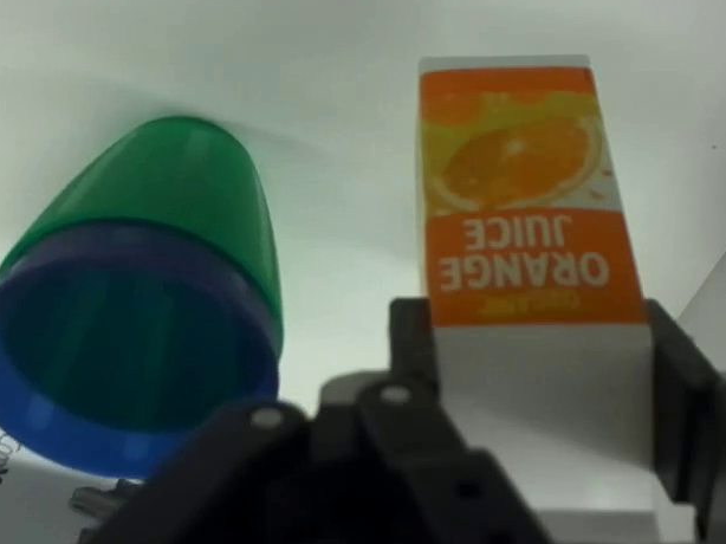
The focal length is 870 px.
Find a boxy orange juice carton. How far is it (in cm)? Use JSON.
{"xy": [531, 282], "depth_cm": 16.2}
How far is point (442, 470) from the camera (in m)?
0.101
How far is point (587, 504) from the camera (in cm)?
15.3
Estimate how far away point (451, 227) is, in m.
0.170
